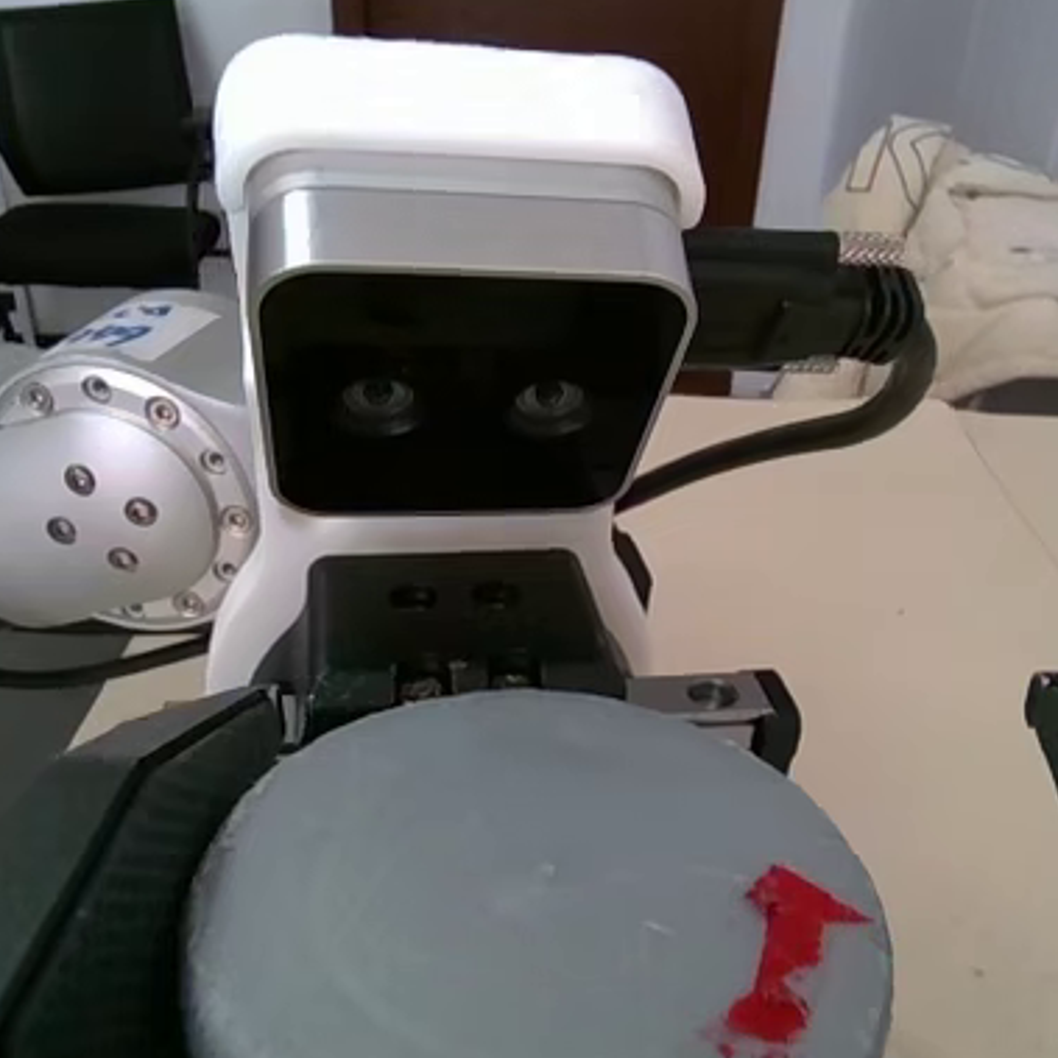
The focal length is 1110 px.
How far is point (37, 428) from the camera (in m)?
0.201
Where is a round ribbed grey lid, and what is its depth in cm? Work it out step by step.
Location: (540, 995)
Opposite edges: (185, 996), (891, 996)
Size in pixels = 891 - 185 = 706 px
Actual size ≈ 4.3 cm
Distance from the camera = focal length × actual size / size in pixels = 1110 × 4.3 / 706 = 6.8 cm
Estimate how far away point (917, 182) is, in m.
1.114
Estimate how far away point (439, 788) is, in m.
0.081
